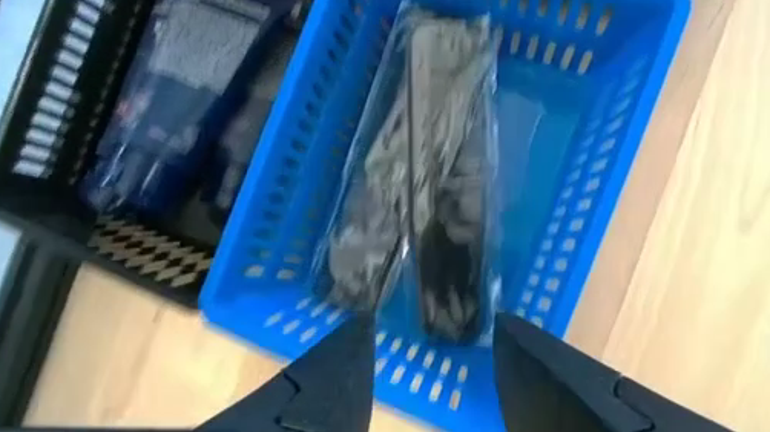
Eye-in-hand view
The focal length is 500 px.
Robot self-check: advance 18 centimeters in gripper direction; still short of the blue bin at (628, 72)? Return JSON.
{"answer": false}
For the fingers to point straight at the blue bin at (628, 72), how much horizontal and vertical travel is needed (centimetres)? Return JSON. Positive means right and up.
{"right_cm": 7.0, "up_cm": 5.4}
